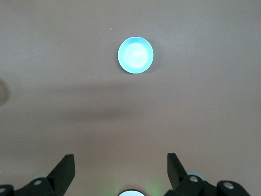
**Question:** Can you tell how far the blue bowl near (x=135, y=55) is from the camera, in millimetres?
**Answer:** 562 millimetres

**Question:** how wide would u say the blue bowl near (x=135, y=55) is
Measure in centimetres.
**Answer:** 12.2 centimetres

